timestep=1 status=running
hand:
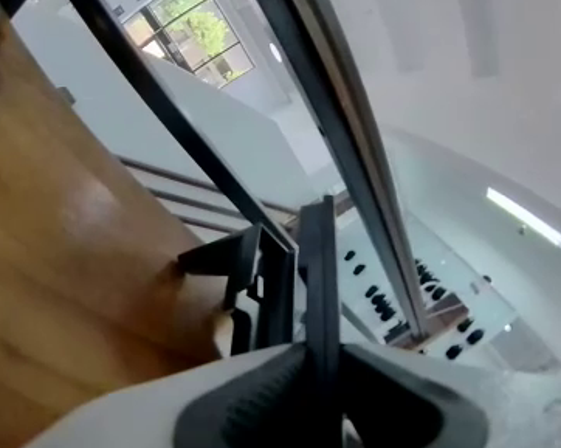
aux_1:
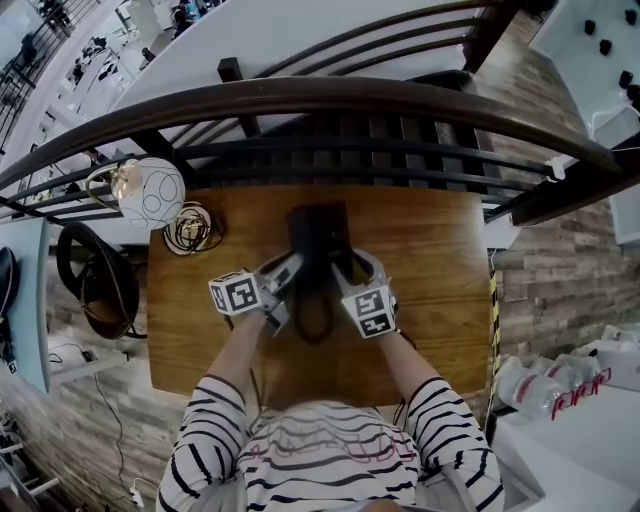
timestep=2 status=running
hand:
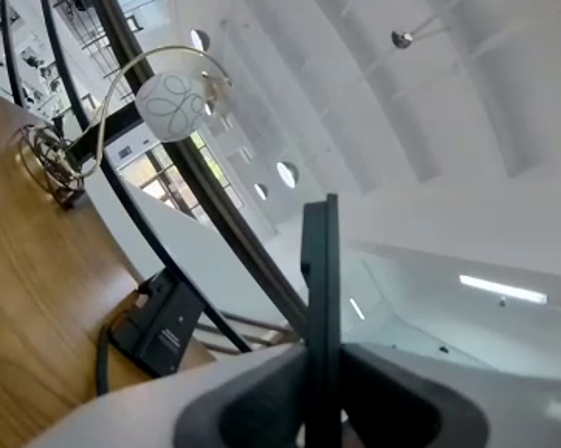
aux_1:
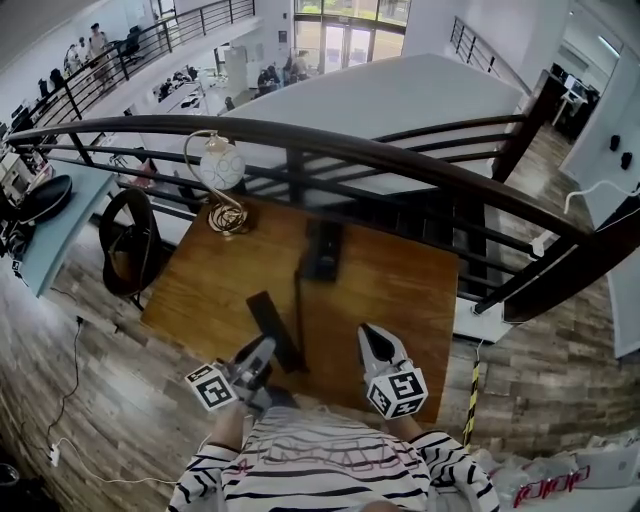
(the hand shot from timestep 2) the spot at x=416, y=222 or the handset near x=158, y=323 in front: the handset near x=158, y=323
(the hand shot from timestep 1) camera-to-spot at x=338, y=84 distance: 0.29 m
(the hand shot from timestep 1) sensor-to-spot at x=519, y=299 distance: 2.11 m
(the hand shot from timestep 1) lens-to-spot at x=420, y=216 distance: 3.86 m
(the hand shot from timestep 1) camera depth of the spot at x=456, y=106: 2.24 m
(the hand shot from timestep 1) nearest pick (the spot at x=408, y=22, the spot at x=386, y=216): the spot at x=386, y=216
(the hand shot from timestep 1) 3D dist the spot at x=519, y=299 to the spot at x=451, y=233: 1.53 m
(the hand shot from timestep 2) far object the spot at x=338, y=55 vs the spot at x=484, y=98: the spot at x=338, y=55
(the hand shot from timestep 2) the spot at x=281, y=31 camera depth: 4.10 m
